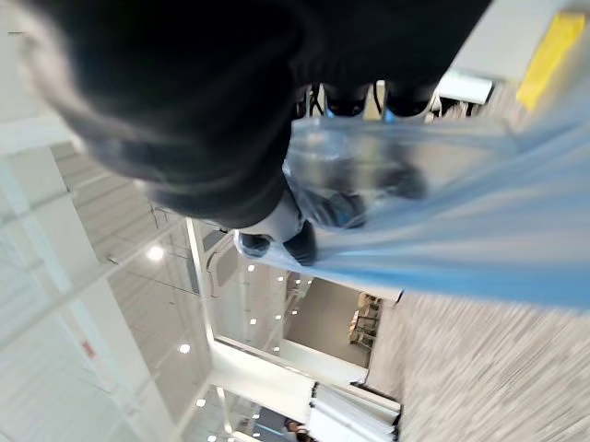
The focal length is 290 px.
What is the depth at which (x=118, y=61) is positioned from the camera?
38 mm

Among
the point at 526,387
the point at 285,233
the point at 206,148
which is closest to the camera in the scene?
the point at 206,148

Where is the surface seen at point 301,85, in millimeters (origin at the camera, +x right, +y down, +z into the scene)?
(5, -36, 70)

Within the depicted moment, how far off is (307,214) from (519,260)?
4.44 inches

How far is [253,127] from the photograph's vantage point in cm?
5.4

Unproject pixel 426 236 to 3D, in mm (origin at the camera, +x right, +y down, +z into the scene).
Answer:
(54, 1, 110)

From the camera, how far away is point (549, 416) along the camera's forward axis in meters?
1.072

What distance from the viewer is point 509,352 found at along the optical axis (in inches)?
57.13

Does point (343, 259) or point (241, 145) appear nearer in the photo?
point (241, 145)

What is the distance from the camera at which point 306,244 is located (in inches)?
4.45

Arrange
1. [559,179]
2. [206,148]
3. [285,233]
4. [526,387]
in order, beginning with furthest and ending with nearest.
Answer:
[526,387] → [559,179] → [285,233] → [206,148]

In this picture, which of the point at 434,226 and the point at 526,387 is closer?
the point at 434,226

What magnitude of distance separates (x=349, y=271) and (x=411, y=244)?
0.025 meters

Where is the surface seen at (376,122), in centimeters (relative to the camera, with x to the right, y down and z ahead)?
(3.6, -4.3, 11.2)

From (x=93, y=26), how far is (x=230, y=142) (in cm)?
2.4

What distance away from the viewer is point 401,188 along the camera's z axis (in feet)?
0.368

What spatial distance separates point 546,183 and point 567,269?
0.149 ft

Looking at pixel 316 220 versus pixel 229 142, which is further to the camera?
pixel 316 220

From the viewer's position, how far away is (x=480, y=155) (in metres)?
0.149

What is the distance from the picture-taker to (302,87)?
0.074m

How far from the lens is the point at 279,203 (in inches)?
3.18

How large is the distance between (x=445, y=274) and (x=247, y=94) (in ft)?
0.337

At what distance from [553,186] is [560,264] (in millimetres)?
41
